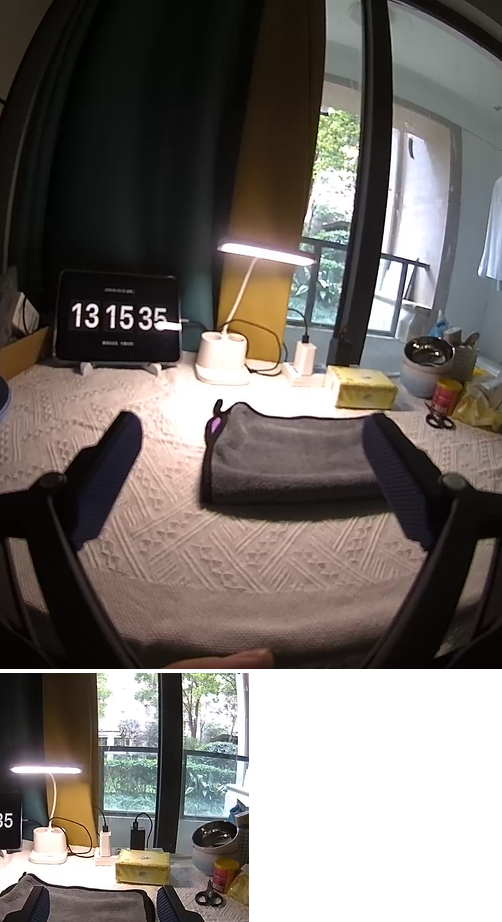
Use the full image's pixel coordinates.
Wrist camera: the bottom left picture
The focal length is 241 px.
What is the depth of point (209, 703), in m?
2.21
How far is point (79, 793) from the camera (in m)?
0.64
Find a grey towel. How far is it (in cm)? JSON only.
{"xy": [94, 920], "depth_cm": 37.7}
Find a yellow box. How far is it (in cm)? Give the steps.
Position in the image: (142, 867)
Edge pixels: (115, 865), (169, 869)
Size in the image = √((169 − 115)² + (869 − 865)²) = 54 px
Actual size ≈ 11.9 cm
Distance from the camera = focal length × actual size ÷ size in the image = 241 × 11.9 ÷ 54 = 53.1 cm
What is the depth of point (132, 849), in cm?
62.3
